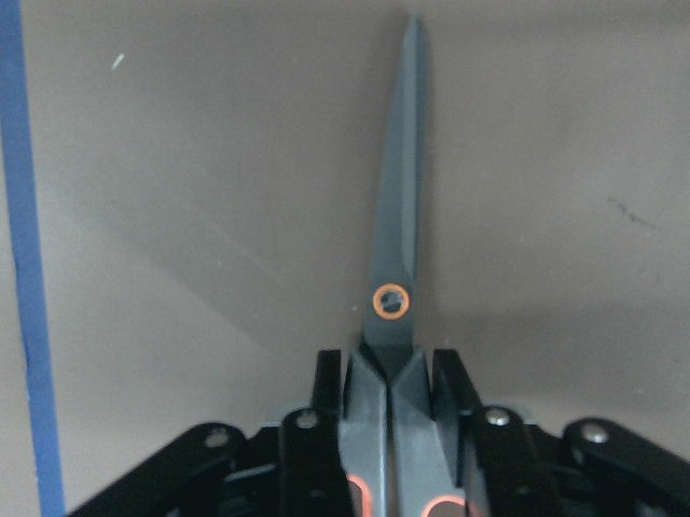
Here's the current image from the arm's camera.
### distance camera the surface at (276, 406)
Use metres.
Roughly 0.171 metres from the viewpoint.

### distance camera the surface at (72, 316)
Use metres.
Roughly 0.171 metres from the viewpoint.

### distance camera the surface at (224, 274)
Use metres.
Roughly 0.164 metres from the viewpoint.

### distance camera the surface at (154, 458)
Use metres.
Roughly 0.099 metres from the viewpoint.

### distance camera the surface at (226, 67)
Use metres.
Roughly 0.152 metres from the viewpoint.

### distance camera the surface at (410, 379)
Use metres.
Roughly 0.150 metres from the viewpoint.

